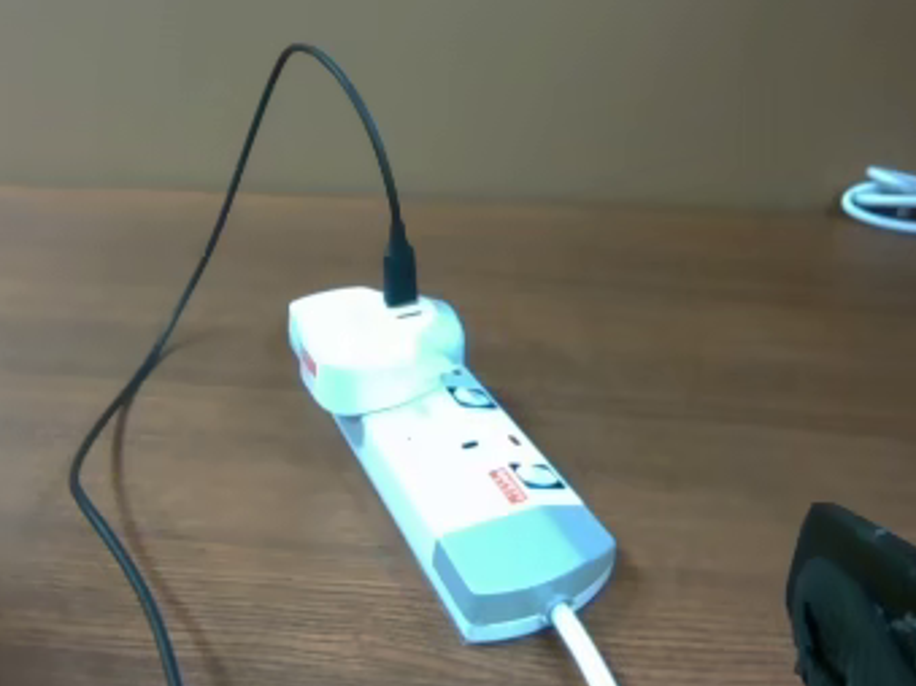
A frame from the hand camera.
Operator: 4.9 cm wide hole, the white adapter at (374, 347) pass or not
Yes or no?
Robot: no
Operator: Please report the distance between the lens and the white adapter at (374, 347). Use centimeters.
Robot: 36.9 cm
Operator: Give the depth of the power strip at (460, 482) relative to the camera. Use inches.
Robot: 13.3 in
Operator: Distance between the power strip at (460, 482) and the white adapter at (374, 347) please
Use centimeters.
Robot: 6.6 cm
